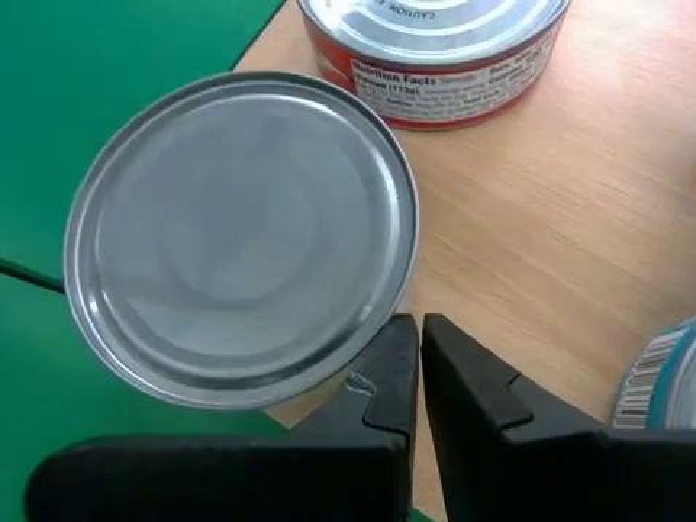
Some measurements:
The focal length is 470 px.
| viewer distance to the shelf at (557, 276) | 13.2 centimetres. |
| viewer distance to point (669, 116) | 14.2 centimetres. |
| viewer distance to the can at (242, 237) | 11.9 centimetres. |
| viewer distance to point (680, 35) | 15.0 centimetres. |
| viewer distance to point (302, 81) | 12.3 centimetres. |
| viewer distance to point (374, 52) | 12.7 centimetres. |
